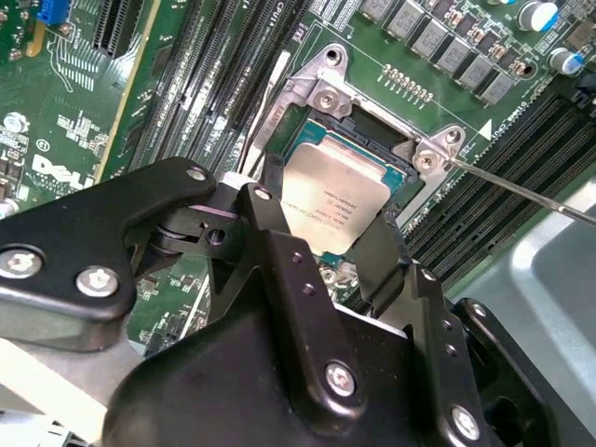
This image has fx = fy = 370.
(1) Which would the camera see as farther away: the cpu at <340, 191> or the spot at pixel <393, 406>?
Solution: the cpu at <340, 191>
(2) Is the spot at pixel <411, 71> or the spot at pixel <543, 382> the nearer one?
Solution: the spot at pixel <543, 382>
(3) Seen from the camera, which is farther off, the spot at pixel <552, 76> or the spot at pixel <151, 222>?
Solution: the spot at pixel <552, 76>
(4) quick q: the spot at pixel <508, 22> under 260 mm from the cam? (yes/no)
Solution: yes
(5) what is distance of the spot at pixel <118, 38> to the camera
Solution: about 117 mm
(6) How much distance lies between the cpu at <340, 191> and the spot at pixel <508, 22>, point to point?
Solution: about 80 mm
